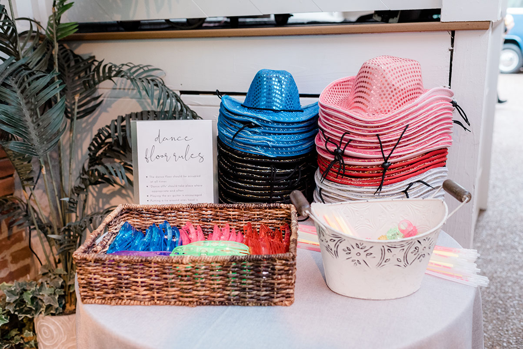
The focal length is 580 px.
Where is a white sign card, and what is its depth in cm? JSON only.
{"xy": [174, 161], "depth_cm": 148.4}
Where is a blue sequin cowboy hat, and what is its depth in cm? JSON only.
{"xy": [272, 99], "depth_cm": 152.5}
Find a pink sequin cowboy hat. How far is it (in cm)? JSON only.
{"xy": [381, 90], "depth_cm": 139.8}
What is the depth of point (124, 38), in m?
2.029
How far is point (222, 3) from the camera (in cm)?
184.7
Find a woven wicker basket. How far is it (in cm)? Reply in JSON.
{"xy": [188, 269], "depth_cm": 111.7}
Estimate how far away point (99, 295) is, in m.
1.149
